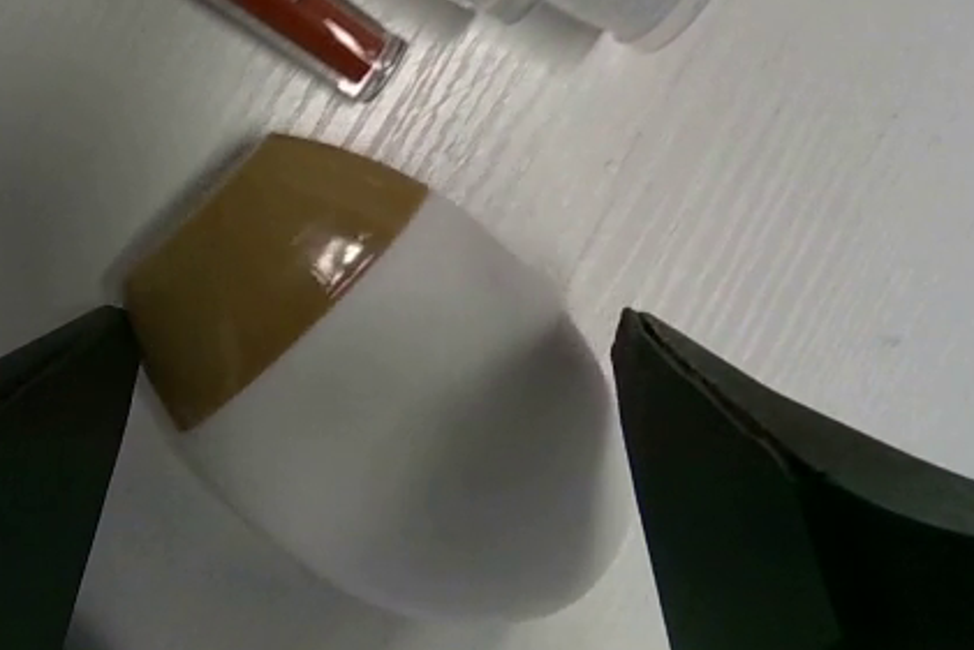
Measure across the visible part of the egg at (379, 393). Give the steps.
True size ≈ 6.1 cm
Edge pixels: (269, 533), (499, 243)
Apparent size = √((499 − 269)² + (533 − 243)²) = 370 px
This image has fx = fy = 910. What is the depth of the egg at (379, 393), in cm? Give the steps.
Distance from the camera = focal length × true size / apparent size = 910 × 6.1 / 370 = 15.0 cm
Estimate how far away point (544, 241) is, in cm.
17.1
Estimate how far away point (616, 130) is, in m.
0.17
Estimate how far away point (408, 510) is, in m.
0.15
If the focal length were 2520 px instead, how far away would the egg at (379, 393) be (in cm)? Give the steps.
Distance from the camera = focal length × true size / apparent size = 2520 × 6.1 / 370 = 41.5 cm
